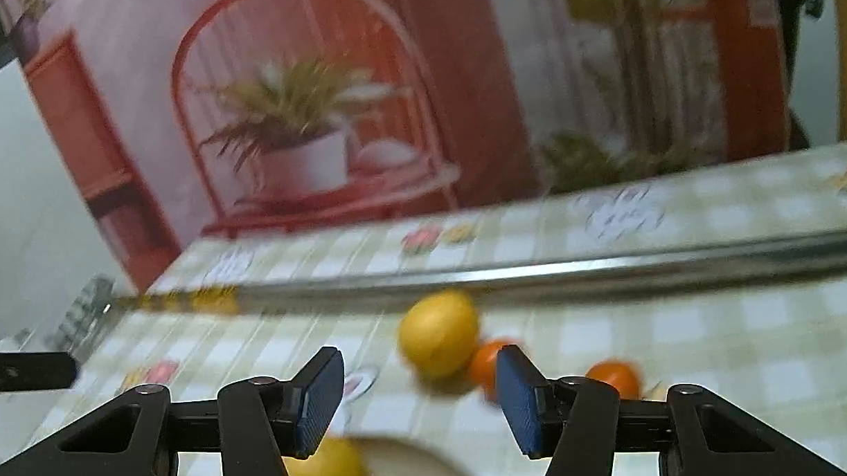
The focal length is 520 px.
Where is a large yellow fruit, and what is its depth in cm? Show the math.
Location: (439, 331)
Edges: (401, 352), (479, 318)
Size in pixels = sqrt((479 - 401)^2 + (352 - 318)^2) = 85 px
Physical size: about 5.7 cm
Depth = focal length * physical size / size in pixels = 520 * 5.7 / 85 = 34.9 cm
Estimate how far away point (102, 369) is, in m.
0.498
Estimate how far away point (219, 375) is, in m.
0.434
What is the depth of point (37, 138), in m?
1.087
